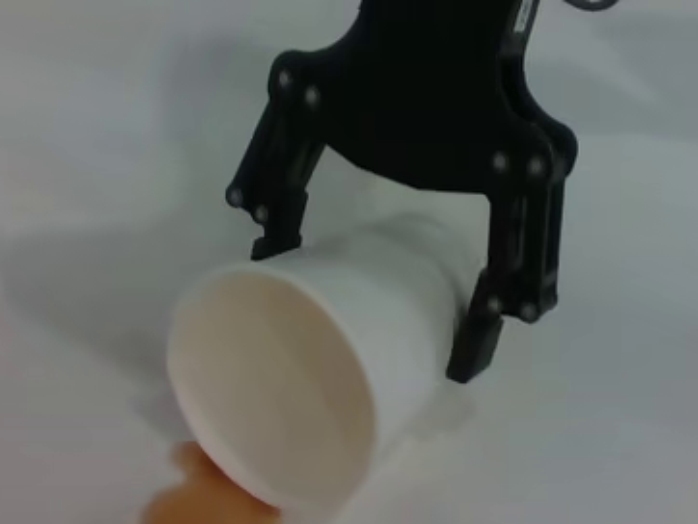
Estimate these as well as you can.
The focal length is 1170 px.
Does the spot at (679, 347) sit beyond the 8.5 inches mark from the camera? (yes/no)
Yes
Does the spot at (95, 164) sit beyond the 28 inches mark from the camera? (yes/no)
No
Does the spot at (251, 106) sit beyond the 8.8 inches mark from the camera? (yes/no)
Yes
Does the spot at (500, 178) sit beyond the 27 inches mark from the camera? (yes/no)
No
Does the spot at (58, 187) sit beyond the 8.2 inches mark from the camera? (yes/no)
Yes
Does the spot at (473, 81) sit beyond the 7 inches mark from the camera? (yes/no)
Yes
